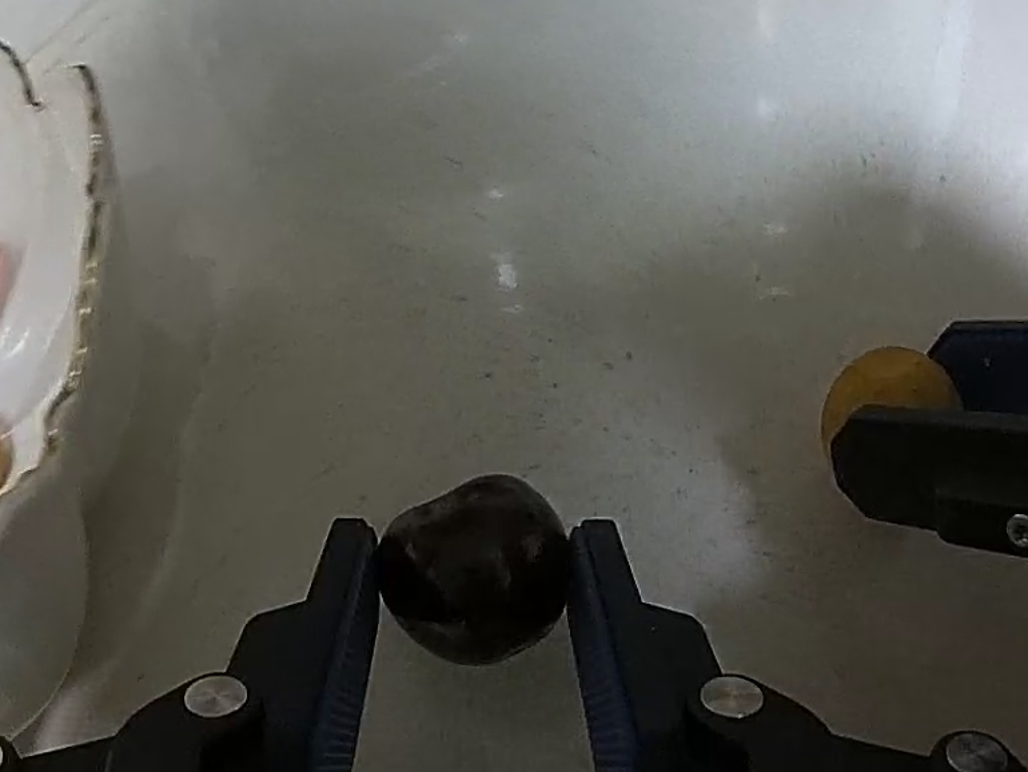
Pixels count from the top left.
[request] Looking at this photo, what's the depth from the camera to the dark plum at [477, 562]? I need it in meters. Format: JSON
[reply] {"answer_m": 0.112}
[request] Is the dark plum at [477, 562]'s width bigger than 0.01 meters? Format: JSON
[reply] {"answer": true}
